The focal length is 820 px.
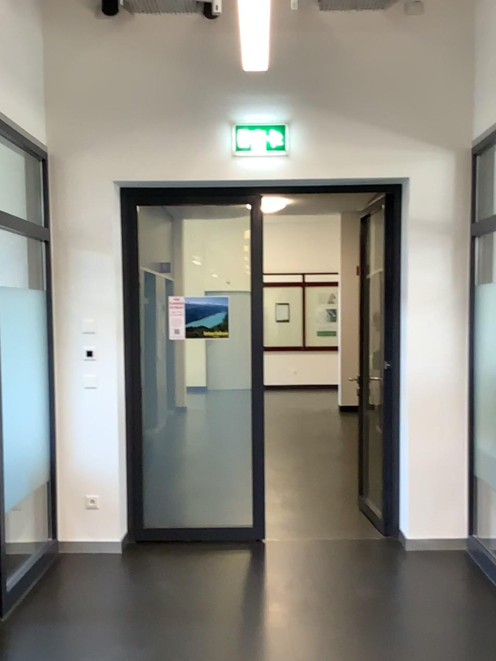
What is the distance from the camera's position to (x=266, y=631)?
13.1ft

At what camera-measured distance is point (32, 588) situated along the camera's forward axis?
15.4 feet

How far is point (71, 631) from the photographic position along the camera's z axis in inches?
160

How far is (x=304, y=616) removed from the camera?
4.18 metres

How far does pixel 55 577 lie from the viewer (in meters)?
4.91

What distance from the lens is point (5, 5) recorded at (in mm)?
4609

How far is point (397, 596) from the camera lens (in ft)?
14.6
